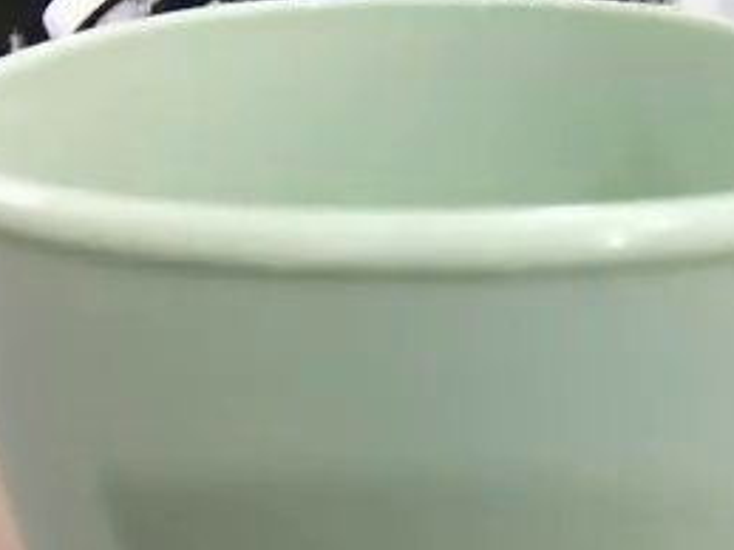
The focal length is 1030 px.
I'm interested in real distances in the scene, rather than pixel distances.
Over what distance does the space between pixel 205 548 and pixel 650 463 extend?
2.7 cm

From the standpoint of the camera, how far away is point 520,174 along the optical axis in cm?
12.2

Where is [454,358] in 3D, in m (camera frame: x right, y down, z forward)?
(0.004, 0.004, 0.052)

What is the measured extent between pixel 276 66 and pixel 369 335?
0.07 m

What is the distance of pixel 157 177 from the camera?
111 mm

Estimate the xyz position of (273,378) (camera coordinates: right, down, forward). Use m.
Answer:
(-0.005, 0.005, 0.054)

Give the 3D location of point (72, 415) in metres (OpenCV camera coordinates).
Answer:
(-0.018, 0.008, 0.062)

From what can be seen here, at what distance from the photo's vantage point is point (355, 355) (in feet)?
0.17

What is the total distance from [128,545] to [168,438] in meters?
0.01

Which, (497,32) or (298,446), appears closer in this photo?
(298,446)

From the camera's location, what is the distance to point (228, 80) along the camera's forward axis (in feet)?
0.38

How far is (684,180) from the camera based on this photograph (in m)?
0.11

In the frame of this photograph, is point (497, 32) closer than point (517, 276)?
No

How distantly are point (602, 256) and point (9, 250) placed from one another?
3.3 centimetres

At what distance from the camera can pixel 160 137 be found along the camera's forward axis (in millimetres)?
111

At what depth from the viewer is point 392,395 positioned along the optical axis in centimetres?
5.3

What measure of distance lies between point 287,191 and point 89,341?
65 millimetres

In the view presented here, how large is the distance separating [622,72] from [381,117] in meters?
0.03

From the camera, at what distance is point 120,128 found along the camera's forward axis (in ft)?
0.35

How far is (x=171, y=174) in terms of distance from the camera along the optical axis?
0.11 metres
